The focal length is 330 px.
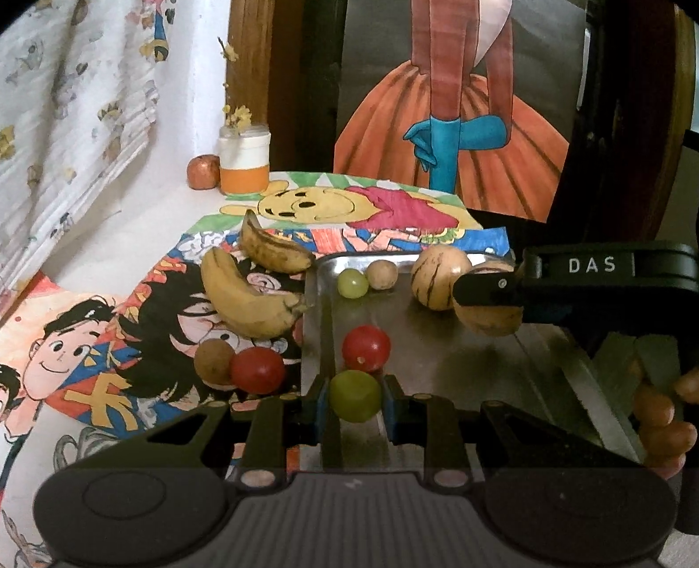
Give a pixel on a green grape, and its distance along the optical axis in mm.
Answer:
[355, 395], 131 mm

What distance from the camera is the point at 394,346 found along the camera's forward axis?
0.744 feet

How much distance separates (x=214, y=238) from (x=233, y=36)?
386 millimetres

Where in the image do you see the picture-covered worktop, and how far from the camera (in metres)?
(129, 227), 0.368 metres

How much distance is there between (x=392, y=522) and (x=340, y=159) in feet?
2.58

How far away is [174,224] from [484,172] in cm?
69.4

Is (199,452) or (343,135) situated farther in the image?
(343,135)

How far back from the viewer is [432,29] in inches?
22.01

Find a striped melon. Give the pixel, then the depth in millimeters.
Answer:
(486, 319), 191 millimeters

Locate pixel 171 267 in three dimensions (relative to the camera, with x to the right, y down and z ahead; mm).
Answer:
(-177, -19, 294)

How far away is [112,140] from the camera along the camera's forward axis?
0.28 metres

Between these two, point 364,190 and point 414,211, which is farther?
point 364,190

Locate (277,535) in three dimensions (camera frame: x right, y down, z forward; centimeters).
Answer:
(-1.2, 4.0, 4.1)

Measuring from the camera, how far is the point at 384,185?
0.54 metres

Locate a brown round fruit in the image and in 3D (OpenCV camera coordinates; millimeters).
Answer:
[214, 361], at (-79, 45, 178)

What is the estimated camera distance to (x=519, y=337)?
23.5 cm

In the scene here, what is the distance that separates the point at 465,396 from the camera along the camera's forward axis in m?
0.19

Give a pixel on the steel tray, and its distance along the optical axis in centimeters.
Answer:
(440, 350), 22.5 centimeters

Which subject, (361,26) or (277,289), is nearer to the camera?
(277,289)

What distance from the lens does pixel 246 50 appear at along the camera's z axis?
438 mm

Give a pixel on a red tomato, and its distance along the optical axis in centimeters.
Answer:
(365, 348), 19.4 centimeters

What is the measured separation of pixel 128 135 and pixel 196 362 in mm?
329

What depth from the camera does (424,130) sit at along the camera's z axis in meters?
0.70
